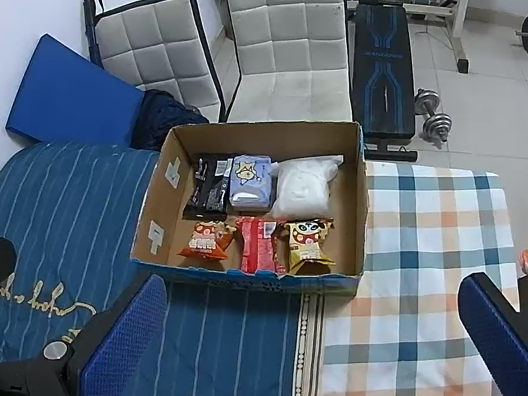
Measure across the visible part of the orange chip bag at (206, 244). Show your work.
Actual span ~ 5.6 cm
Endpoints: (205, 258), (209, 222)
Span in pixels = sqrt((209 - 205)**2 + (258 - 222)**2) = 36 px
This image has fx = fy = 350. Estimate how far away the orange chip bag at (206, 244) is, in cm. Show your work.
Distance = focal length * actual span / span in pixels = 350 * 5.6 / 36 = 54.4 cm
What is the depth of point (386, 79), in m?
1.563
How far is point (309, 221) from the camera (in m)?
0.556
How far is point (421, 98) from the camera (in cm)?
155.6
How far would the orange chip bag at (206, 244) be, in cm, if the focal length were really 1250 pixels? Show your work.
Distance = focal length * actual span / span in pixels = 1250 * 5.6 / 36 = 194.4 cm
